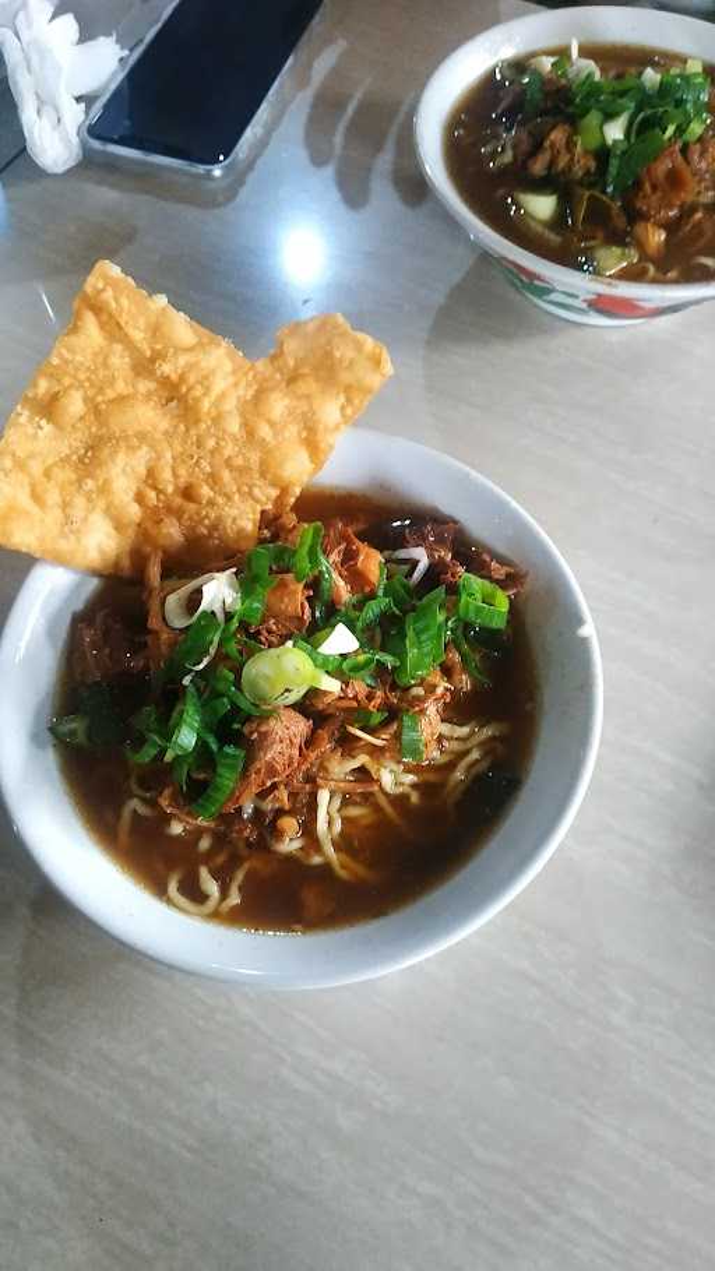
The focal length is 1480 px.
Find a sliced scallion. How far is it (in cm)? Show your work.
Location: (221, 782)
Endpoints: (201, 819), (239, 746)
Size in pixels = sqrt((239 - 201)^2 + (819 - 746)^2) = 82 px
Real size ≈ 2.2 cm
Depth = focal length * real size / size in pixels = 1480 * 2.2 / 82 = 39.7 cm
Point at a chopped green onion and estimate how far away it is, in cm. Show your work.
Location: (421, 638)
Endpoints: (404, 687), (440, 587)
Size in pixels = sqrt((440 - 404)^2 + (687 - 587)^2) = 106 px
Real size ≈ 3.0 cm
Depth = focal length * real size / size in pixels = 1480 * 3.0 / 106 = 41.9 cm
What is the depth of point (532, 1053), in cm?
39.6
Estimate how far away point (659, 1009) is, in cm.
40.2
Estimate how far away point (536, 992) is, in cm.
40.4
